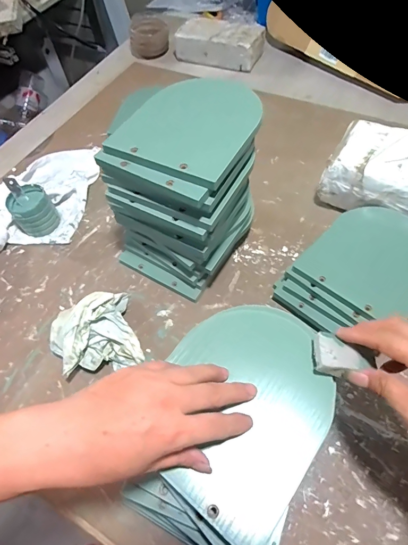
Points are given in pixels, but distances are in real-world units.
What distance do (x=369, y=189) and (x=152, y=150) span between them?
329mm

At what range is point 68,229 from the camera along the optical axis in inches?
23.70

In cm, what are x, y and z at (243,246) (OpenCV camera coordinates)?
(6.5, -4.2, 56.2)

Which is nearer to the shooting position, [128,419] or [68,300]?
[128,419]

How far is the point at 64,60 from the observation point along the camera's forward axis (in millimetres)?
1737

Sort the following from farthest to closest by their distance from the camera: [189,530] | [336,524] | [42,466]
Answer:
1. [336,524]
2. [189,530]
3. [42,466]

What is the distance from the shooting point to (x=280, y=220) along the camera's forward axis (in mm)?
592

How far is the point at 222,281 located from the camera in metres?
0.528

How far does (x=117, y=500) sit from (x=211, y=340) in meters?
0.218

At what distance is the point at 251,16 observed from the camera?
3.260 ft

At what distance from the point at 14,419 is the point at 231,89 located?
413 mm

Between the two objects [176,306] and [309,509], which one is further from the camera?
[176,306]

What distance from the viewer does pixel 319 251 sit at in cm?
47.3

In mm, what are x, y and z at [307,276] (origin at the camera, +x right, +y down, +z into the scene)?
(140, 5, 461)

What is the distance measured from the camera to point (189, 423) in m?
0.247

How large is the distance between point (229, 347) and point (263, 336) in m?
0.035

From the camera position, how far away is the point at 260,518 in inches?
10.08

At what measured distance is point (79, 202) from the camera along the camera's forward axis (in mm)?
634

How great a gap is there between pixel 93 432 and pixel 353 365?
0.704ft

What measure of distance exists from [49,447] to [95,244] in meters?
0.413

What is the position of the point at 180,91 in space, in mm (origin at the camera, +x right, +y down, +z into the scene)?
(-30, -233, 440)

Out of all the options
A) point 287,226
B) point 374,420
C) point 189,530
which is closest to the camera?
point 189,530
